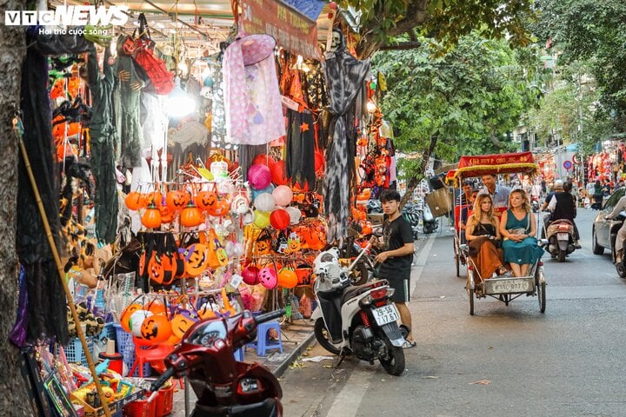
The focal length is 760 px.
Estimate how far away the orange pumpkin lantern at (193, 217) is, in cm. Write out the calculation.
Edges: (179, 216), (204, 216)
Physical size ≈ 21.0 cm
Size in pixels = 204 − 179 = 25 px
Distance from the camera = focal length × physical size / size in pixels = 760 × 21.0 / 25 = 638.4 cm
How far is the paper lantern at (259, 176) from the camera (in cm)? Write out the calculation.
Edges: (259, 163), (259, 189)
Physical size ≈ 29.4 cm
Size in pixels = 189 − 163 = 26 px
Distance from the camera = focal length × physical size / size in pixels = 760 × 29.4 / 26 = 859.4 cm
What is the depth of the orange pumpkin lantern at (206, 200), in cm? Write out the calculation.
Edges: (195, 200), (217, 200)
Physical size ≈ 19.4 cm
Size in pixels = 217 − 195 = 22 px
Distance from the camera = focal length × physical size / size in pixels = 760 × 19.4 / 22 = 670.2 cm
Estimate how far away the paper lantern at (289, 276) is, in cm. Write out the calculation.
Edges: (287, 267), (287, 288)
Physical size ≈ 26.8 cm
Size in pixels = 288 − 267 = 21 px
Distance from the camera = focal length × physical size / size in pixels = 760 × 26.8 / 21 = 969.9 cm
